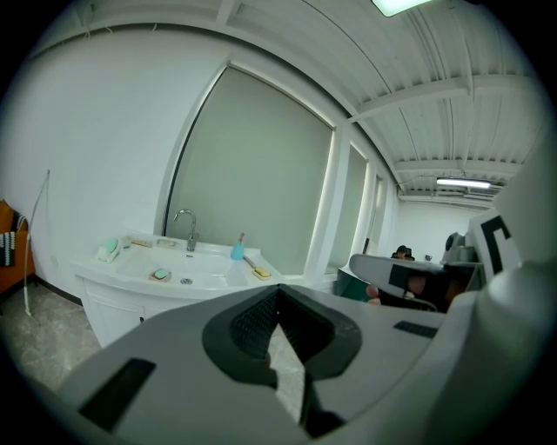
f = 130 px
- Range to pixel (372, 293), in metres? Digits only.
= 0.117
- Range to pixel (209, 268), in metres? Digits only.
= 0.745
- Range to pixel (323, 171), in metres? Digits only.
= 1.533
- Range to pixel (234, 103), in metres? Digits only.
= 0.911
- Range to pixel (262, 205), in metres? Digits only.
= 1.214
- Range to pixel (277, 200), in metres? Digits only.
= 1.279
